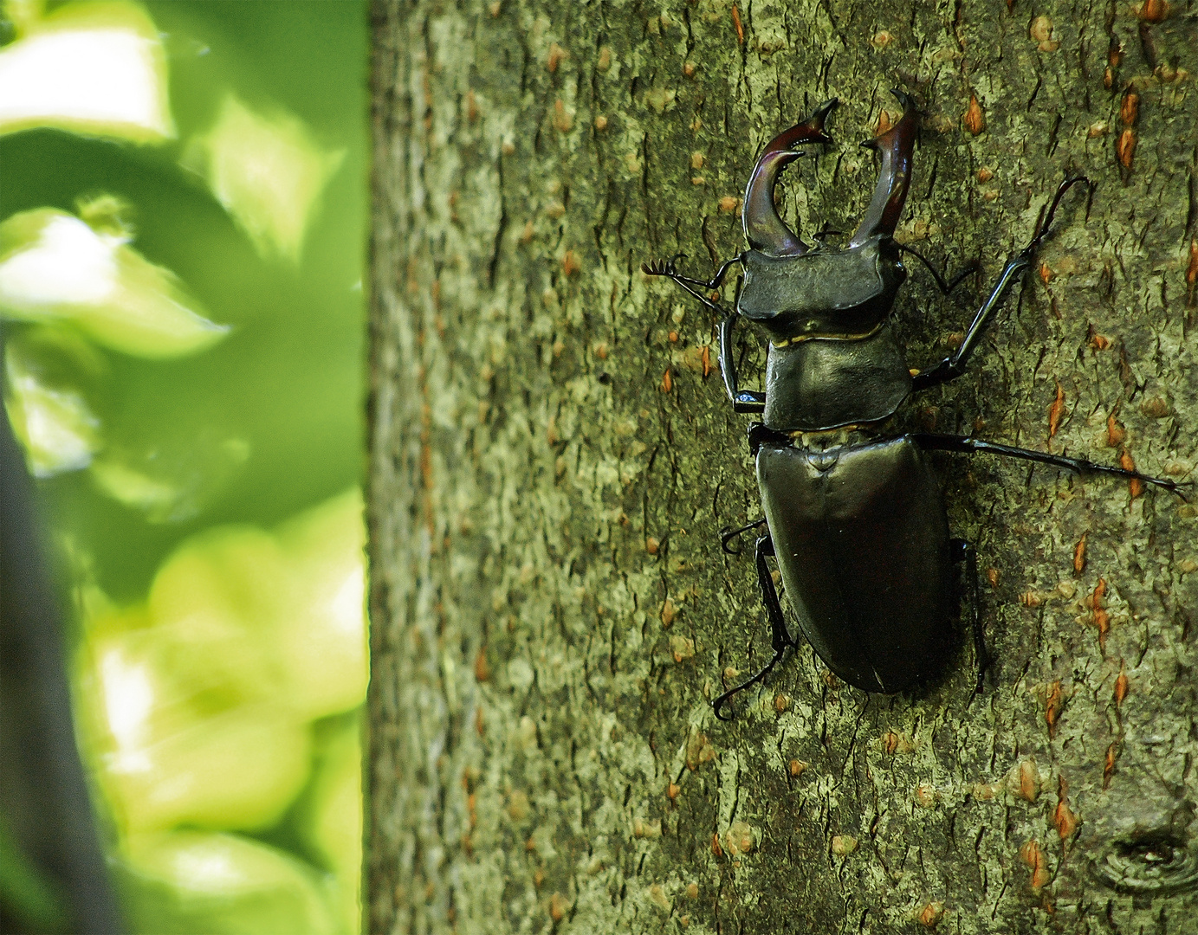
* **longest extent of the stag beetle:** 6.4 cm
* **the stag beetle z-depth:** 15.0 cm
